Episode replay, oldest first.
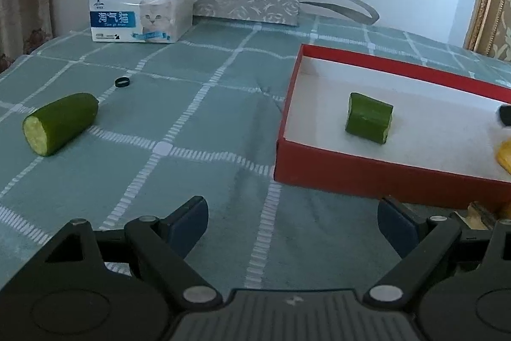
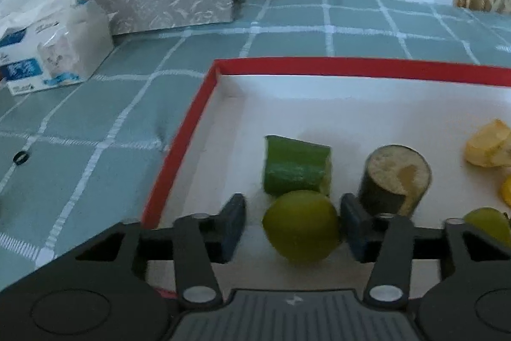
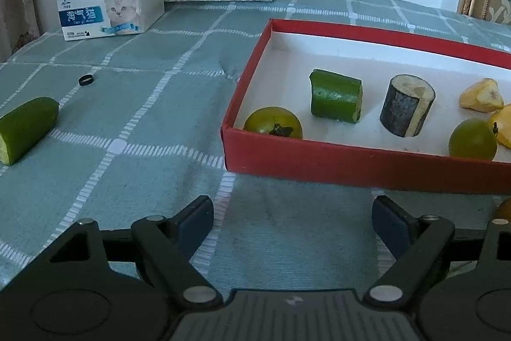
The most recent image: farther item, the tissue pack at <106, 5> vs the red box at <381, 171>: tissue pack
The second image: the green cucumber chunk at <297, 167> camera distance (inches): 6
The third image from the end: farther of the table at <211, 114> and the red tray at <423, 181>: table
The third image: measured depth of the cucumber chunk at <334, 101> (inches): 9
